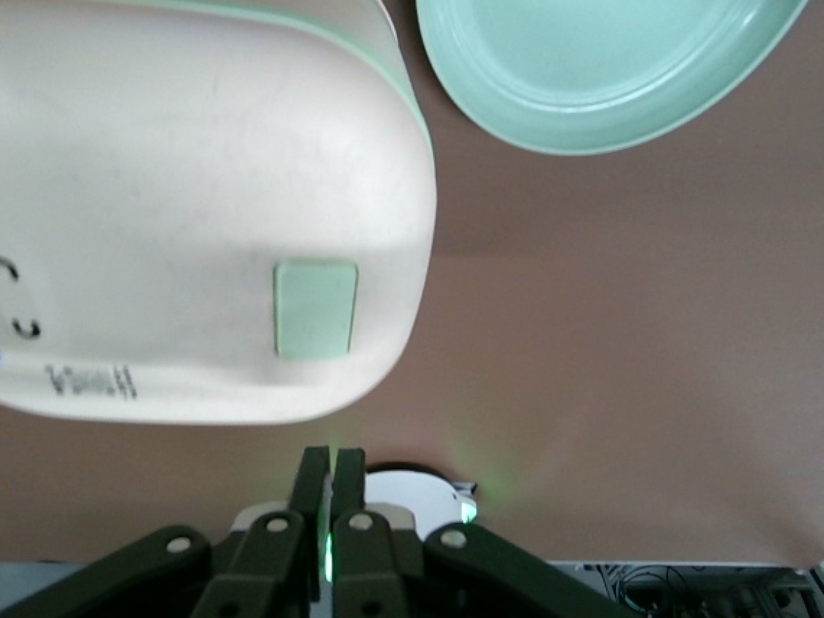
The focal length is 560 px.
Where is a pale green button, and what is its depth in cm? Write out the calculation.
Location: (316, 309)
Opposite edges: (274, 309), (354, 309)
Span in pixels = 354 − 274 = 80 px
True span ≈ 2.6 cm
Distance = focal length × true span / span in pixels = 560 × 2.6 / 80 = 18.2 cm
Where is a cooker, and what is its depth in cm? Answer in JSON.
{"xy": [152, 198], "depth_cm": 15.2}
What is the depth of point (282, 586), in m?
0.094
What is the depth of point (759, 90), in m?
0.335
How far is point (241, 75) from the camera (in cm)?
14.1
